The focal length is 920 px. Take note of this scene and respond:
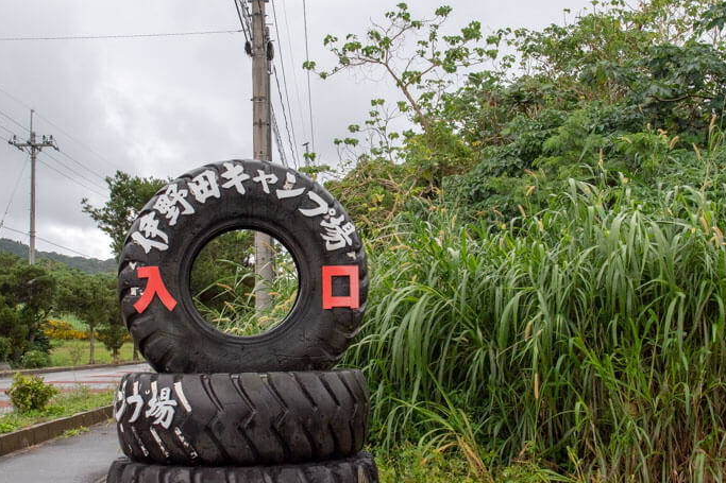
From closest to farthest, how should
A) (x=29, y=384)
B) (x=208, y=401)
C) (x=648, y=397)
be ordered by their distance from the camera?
(x=208, y=401) < (x=648, y=397) < (x=29, y=384)

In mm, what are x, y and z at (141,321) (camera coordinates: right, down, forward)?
(-1183, 427, 4939)

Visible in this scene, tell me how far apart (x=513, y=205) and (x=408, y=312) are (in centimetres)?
488

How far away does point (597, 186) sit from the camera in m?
9.12

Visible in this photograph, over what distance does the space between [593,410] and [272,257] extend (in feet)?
18.9

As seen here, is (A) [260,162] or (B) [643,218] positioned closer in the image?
(A) [260,162]

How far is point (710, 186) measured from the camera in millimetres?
8012

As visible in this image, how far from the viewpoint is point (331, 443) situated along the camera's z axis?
15.4 feet

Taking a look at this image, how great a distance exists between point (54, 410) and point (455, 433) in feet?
27.5

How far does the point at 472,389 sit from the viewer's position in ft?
20.7

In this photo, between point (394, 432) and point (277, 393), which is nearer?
point (277, 393)

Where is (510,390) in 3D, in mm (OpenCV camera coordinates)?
(986, 994, 6161)

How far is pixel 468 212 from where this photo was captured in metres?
11.4

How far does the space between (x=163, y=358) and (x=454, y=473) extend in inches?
80.7

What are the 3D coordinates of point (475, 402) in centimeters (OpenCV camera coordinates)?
(78, 112, 637)

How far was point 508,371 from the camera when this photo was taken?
6255 mm

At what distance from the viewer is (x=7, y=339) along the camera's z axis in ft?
124

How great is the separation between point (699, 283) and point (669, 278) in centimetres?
21

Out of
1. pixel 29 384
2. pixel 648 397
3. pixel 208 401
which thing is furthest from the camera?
pixel 29 384

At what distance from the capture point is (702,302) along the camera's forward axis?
5.87m

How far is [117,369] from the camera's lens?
35.4m

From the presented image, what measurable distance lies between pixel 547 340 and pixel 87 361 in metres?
38.4

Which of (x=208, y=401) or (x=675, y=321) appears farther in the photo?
(x=675, y=321)
